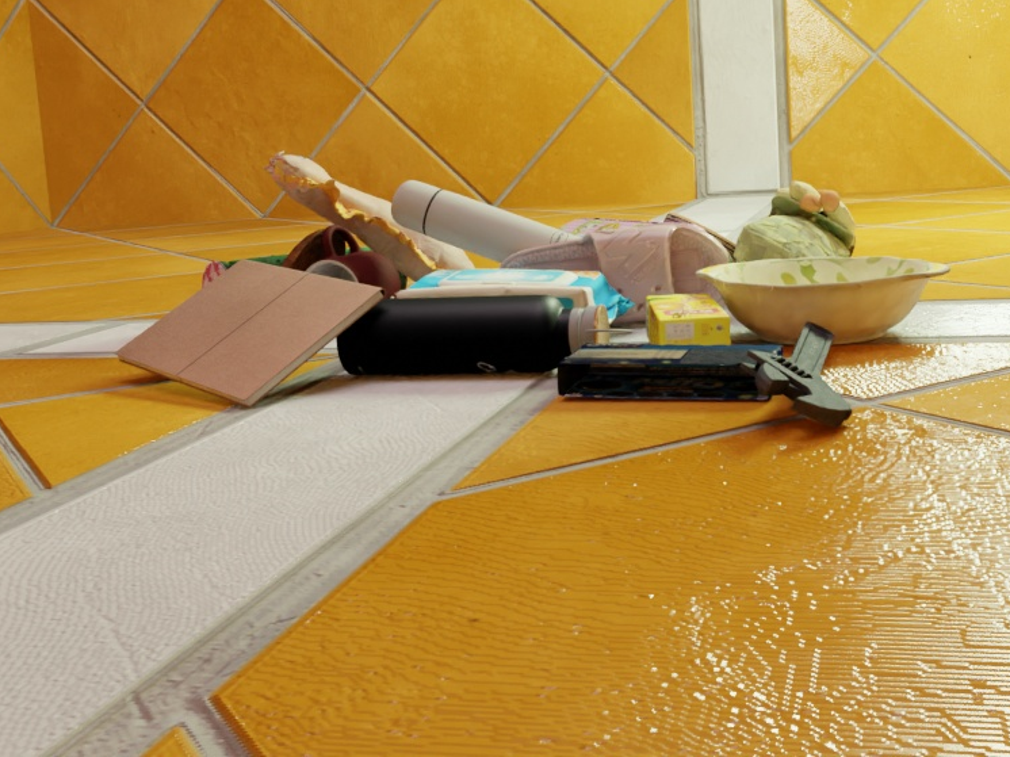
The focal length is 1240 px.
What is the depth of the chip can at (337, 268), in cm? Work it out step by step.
Opposite edges: (206, 265), (404, 278)
Real span parallel to the image plane ≈ 22.0 cm
Apparent span = √((404 − 206)² + (278 − 265)²) = 198 px
Depth = focal length × real span ÷ apparent span = 1240 × 22.0 ÷ 198 = 137.8 cm
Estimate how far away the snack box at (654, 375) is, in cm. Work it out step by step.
Opposite edges: (557, 371), (756, 374)
Real span parallel to the image plane ≈ 14.2 cm
Apparent span = √((756 − 557)² + (374 − 371)²) = 199 px
Depth = focal length × real span ÷ apparent span = 1240 × 14.2 ÷ 199 = 88.5 cm
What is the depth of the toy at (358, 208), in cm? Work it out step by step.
Opposite edges: (274, 155), (443, 269)
Real span parallel to the image plane ≈ 21.8 cm
Apparent span = √((443 − 274)² + (269 − 155)²) = 204 px
Depth = focal length × real span ÷ apparent span = 1240 × 21.8 ÷ 204 = 132.5 cm
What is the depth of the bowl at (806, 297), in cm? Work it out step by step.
Opposite edges: (699, 270), (948, 270)
Real span parallel to the image plane ≈ 21.5 cm
Apparent span = 948 − 699 = 249 px
Depth = focal length × real span ÷ apparent span = 1240 × 21.5 ÷ 249 = 107.1 cm
